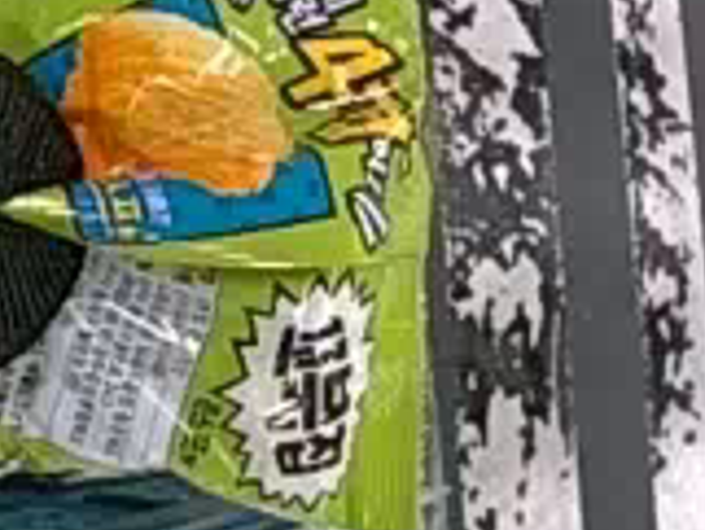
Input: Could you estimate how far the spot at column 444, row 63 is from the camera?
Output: It's about 1.85m away.
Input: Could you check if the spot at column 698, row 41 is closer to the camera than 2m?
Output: no
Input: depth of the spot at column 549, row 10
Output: 2.15m.
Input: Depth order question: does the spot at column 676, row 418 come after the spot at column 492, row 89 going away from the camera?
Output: yes
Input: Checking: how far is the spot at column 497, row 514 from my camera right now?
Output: The spot at column 497, row 514 sits about 1.86m away.
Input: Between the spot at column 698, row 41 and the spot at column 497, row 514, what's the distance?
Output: roughly 1.61m
